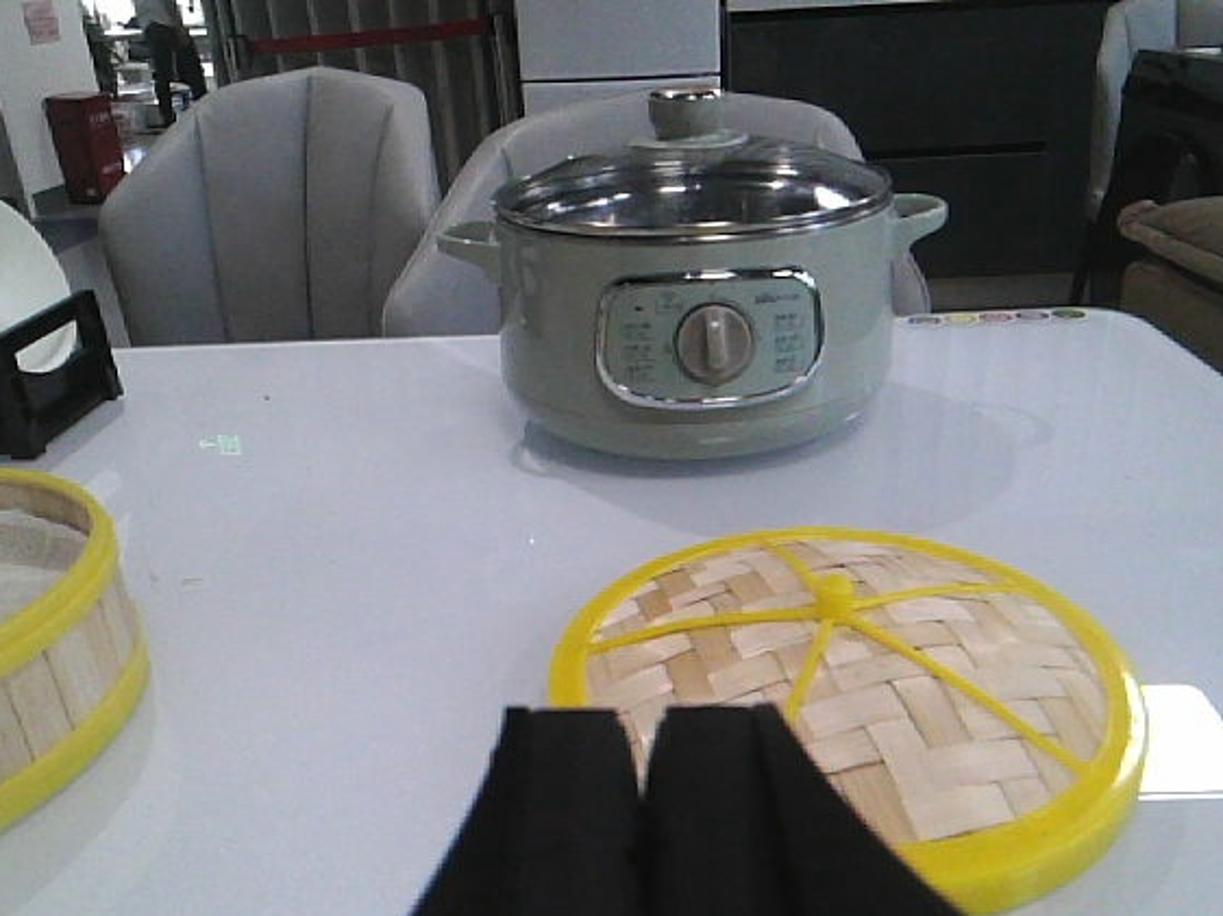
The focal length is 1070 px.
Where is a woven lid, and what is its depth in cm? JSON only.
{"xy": [969, 708], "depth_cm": 36.3}
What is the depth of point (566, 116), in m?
1.02
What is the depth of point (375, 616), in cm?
49.3
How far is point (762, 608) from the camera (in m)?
0.41
